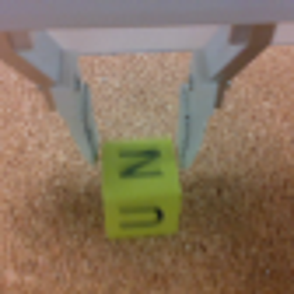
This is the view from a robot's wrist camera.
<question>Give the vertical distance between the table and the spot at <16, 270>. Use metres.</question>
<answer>Around 0.000 metres</answer>
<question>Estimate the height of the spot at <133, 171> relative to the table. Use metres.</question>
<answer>Around 0.039 metres</answer>
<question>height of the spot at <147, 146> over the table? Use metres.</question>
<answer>Around 0.040 metres</answer>
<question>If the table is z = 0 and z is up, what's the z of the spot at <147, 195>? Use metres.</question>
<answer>Around 0.037 metres</answer>
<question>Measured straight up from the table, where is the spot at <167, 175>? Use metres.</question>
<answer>Around 0.038 metres</answer>
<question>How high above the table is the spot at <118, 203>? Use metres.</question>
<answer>Around 0.034 metres</answer>
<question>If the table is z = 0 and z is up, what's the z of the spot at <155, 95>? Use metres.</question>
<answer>Around 0.000 metres</answer>
